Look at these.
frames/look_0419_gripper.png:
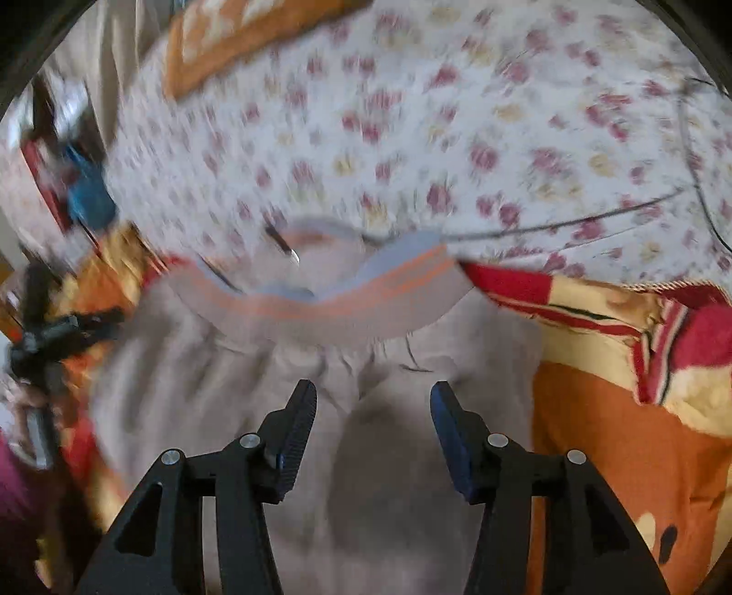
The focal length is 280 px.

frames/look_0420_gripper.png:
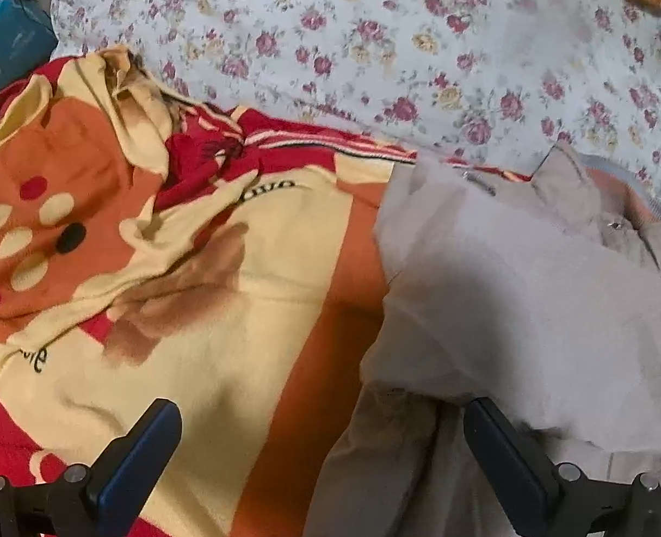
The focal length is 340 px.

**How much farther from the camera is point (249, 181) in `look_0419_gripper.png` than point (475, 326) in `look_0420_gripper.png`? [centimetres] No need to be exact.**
21 centimetres.

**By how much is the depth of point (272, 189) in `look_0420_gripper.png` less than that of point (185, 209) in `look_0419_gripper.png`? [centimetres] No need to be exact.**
14 centimetres.

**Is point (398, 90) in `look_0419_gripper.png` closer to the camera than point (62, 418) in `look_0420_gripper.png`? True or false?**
False.

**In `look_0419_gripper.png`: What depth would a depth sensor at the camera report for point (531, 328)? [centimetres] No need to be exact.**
Around 19 centimetres.

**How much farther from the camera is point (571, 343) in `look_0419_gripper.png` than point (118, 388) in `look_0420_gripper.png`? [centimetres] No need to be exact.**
5 centimetres.

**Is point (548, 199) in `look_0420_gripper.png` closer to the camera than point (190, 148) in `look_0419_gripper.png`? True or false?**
True.

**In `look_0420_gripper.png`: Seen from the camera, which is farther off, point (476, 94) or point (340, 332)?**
Point (476, 94).

